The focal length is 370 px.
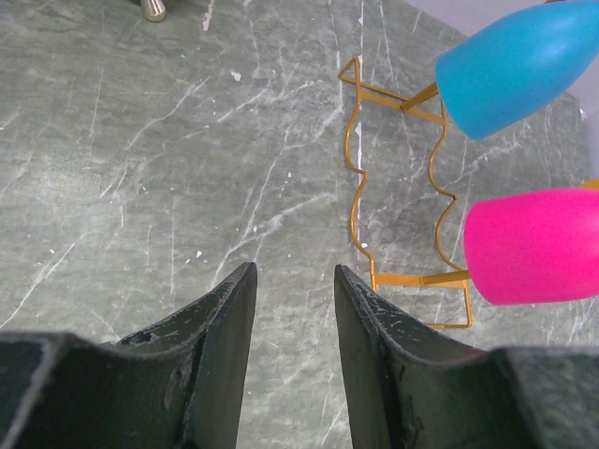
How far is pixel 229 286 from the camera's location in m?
0.115

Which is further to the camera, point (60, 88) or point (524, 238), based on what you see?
point (60, 88)

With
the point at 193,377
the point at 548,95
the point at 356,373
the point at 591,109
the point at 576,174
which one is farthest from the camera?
the point at 591,109

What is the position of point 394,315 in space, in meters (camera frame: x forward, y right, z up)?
(0.091, 0.024, -0.022)

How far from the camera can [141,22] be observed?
0.399m

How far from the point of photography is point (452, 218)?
1.788 feet

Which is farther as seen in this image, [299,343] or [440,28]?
[440,28]

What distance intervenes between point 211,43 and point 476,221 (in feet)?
1.180

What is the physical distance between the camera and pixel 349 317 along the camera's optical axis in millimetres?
107

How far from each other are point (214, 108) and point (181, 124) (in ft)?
0.151

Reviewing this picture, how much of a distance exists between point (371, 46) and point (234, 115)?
0.893ft

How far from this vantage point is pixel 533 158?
68.3 centimetres

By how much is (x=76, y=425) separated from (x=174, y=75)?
1.395 ft

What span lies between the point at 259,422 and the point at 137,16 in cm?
44.8

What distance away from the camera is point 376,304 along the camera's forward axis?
0.099m

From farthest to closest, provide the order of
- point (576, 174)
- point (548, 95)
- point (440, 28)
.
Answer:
point (576, 174) > point (440, 28) > point (548, 95)

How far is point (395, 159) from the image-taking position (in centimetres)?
52.1

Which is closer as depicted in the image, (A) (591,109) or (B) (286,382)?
(B) (286,382)

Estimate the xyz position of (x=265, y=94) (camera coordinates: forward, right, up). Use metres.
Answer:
(0.449, -0.041, 0.163)

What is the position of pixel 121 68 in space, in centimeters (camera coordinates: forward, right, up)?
(37.7, -18.5, 16.5)

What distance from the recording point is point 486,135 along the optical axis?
302mm

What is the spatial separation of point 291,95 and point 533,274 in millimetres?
347

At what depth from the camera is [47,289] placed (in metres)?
0.305
